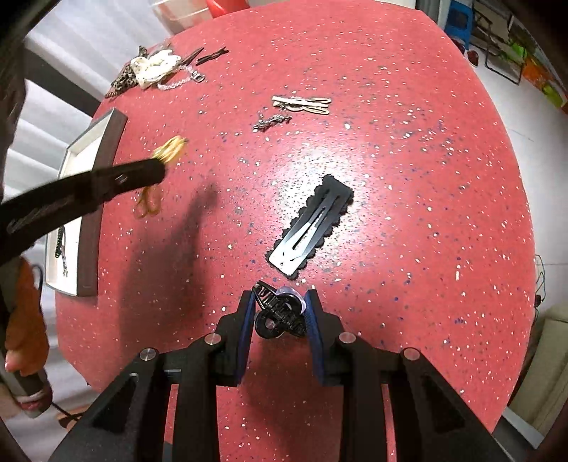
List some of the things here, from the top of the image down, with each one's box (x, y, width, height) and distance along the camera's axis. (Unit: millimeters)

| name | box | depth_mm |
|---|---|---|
| silver hair clip | [272, 96, 60, 19] | 174 |
| silver hair clip | [252, 114, 39, 18] | 181 |

